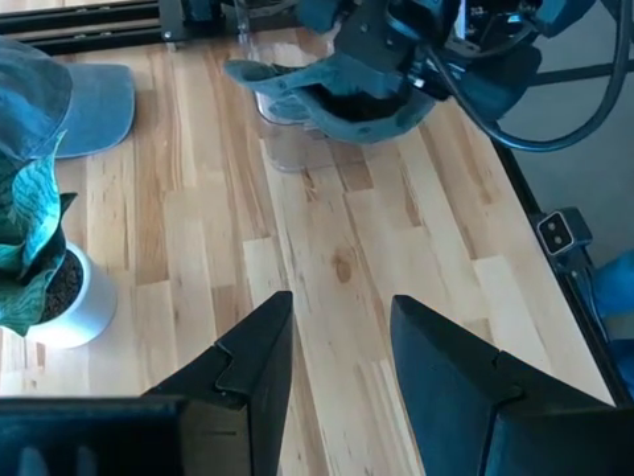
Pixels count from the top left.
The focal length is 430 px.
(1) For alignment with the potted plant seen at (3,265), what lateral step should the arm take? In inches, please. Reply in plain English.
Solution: The left-right offset of the potted plant seen at (3,265) with respect to the end effector is 9.9 inches to the left.
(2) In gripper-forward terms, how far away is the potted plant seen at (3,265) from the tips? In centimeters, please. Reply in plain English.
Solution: Along where the gripper points, the separation between its tips and the potted plant seen at (3,265) is 20.4 centimeters.
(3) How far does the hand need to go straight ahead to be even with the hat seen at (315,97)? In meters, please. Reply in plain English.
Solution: Ignoring sideways offset, the hat seen at (315,97) is ahead of the fingertips along the gripper's axis by 0.320 meters.
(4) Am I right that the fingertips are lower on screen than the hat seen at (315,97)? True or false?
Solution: True.
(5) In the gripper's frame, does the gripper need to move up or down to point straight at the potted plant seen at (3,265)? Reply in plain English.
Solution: In the gripper's frame, pointing straight at the potted plant seen at (3,265) requires the gripper to move down.
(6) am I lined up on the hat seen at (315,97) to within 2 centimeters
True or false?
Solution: False
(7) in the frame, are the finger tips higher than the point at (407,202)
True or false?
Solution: False.
